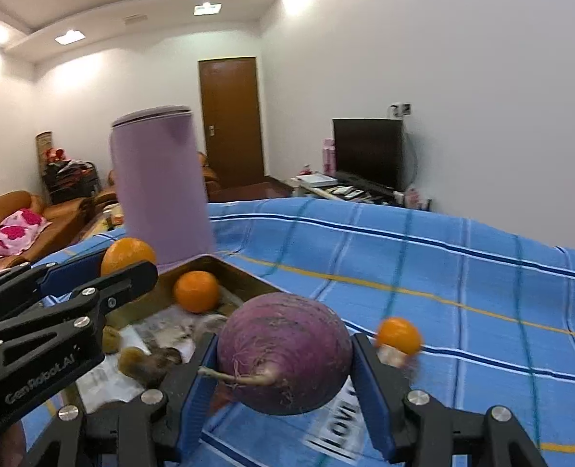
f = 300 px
### How far away from the viewer does pixel 235,55 sit? Spell it out.
Three hundred eighty-five centimetres

### Let me check the distance from pixel 356,50 to pixel 235,55. Spell it out.
Two hundred sixty-six centimetres

### Which lies at a shorter distance from the camera: pixel 447,116 or pixel 389,266?
Pixel 389,266

